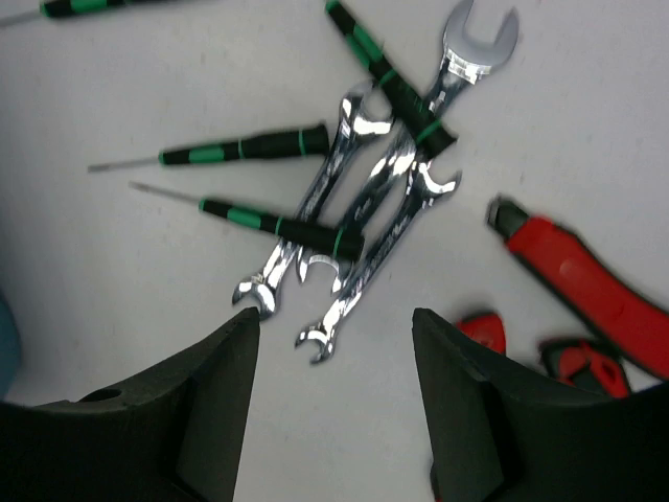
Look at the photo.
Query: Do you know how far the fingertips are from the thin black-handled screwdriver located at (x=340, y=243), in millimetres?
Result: The distance from the fingertips to the thin black-handled screwdriver located at (x=340, y=243) is 82 millimetres.
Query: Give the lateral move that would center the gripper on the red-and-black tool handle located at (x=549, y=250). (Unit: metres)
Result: The lateral offset of the red-and-black tool handle located at (x=549, y=250) from the gripper fingertips is 0.117 metres to the right.
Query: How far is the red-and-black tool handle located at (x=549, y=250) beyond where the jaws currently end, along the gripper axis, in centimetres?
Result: Only counting the approach direction, the red-and-black tool handle located at (x=549, y=250) is forward of the fingertip plane by 6.7 centimetres.
